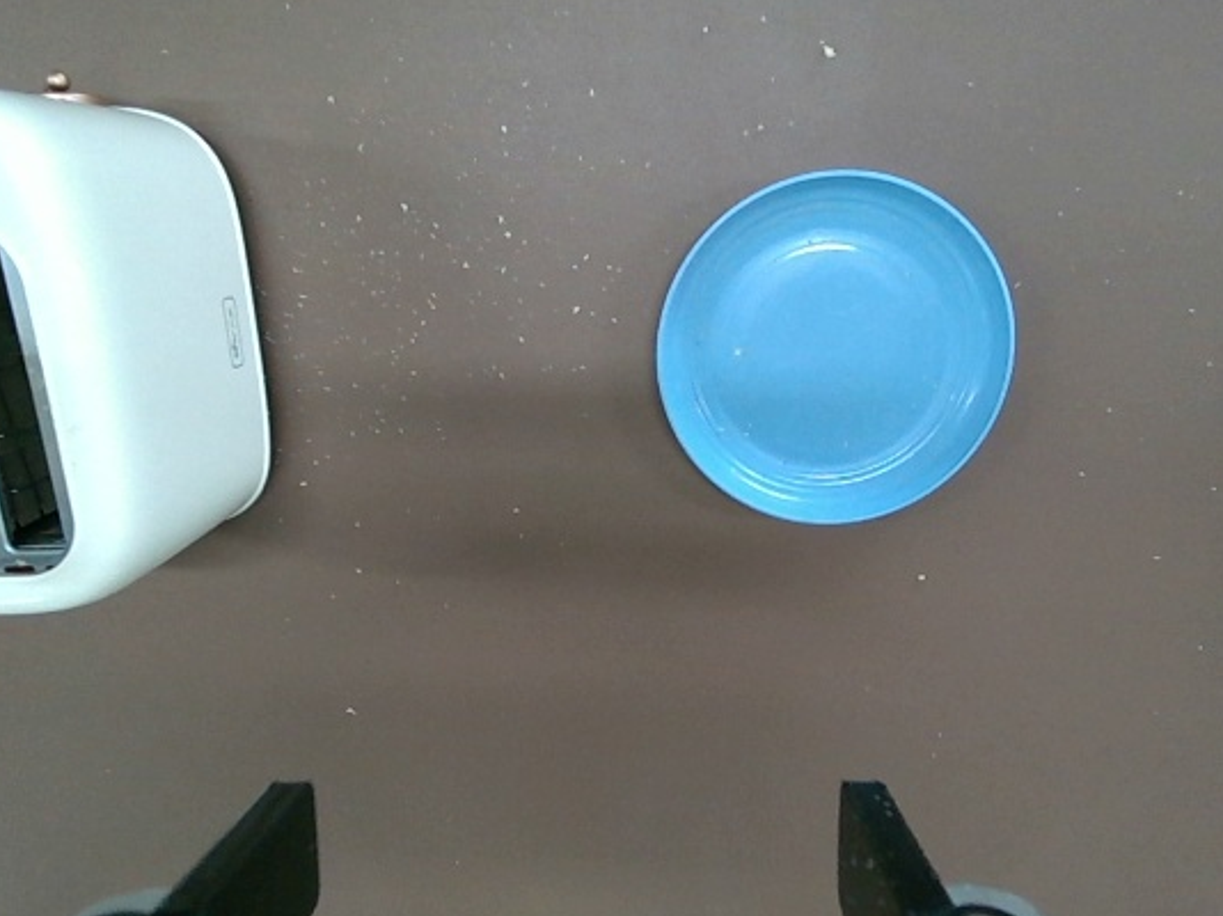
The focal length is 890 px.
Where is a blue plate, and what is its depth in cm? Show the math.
Location: (837, 351)
Edges: (658, 348), (1013, 348)
Size in pixels = 1013 - 658 = 355 px
Physical size ≈ 19.7 cm
Distance from the camera = focal length × physical size / size in pixels = 890 × 19.7 / 355 = 49.4 cm
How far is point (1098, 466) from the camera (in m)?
0.536
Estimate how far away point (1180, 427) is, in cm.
52.9
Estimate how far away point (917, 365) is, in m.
0.509
